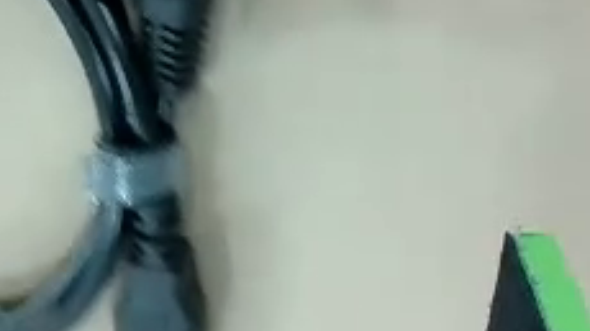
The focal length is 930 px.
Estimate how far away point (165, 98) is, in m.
0.206
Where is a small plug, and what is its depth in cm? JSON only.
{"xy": [157, 296], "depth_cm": 21.5}
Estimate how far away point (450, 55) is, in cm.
19.3
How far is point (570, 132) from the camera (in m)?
0.190
